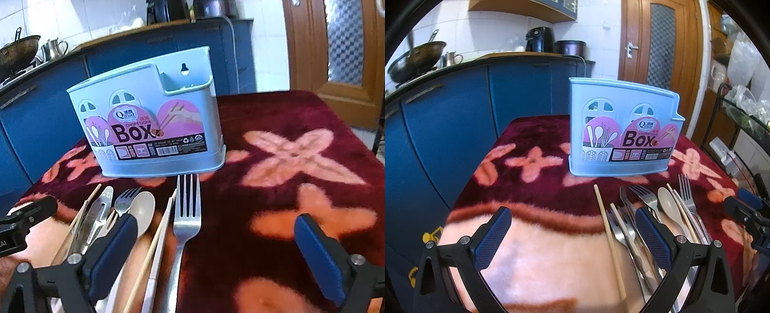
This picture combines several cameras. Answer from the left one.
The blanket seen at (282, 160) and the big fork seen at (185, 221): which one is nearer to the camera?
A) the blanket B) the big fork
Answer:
B) the big fork
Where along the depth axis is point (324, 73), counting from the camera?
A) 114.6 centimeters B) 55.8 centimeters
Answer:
A) 114.6 centimeters
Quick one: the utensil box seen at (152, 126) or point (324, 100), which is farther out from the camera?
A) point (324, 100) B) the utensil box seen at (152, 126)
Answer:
A) point (324, 100)
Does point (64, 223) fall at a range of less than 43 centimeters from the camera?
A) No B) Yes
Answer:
B) Yes
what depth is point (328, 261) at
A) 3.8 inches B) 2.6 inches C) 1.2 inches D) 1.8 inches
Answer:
B) 2.6 inches
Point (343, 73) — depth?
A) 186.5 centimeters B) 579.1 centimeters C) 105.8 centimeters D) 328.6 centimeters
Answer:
C) 105.8 centimeters
